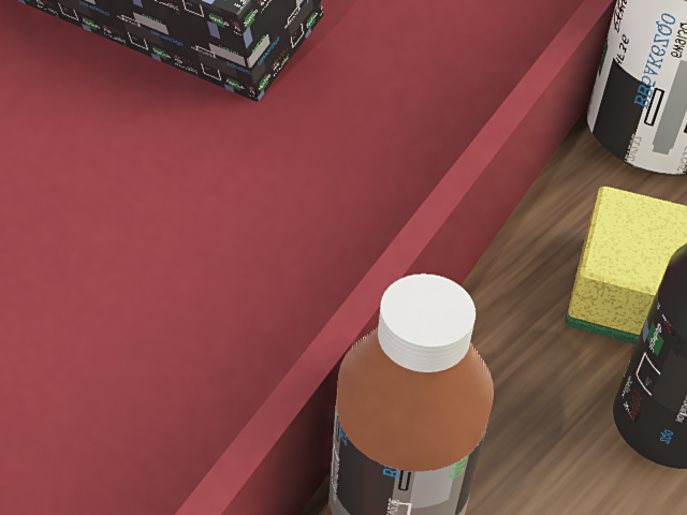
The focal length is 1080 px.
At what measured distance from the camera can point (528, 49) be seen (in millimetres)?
654

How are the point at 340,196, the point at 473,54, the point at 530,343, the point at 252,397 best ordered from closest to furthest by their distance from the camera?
the point at 252,397, the point at 530,343, the point at 340,196, the point at 473,54

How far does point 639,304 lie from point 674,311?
0.077 m

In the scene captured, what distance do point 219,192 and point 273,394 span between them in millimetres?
195

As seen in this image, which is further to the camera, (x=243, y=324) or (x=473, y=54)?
(x=473, y=54)

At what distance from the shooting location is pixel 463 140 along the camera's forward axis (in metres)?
0.594

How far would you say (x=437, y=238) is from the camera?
1.470 feet

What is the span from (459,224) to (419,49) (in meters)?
0.208

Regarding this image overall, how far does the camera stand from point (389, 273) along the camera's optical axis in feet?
1.395

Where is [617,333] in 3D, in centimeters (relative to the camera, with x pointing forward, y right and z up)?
(50.1, 12.7, -3.5)

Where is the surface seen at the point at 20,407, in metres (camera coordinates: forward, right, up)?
(0.460, -0.137, -0.064)

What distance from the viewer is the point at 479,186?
1.557 feet

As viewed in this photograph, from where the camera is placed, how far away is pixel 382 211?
55.2cm

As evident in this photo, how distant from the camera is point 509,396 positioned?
480 mm

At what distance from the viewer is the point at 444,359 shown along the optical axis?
33.8 centimetres

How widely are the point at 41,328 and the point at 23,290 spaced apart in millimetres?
26
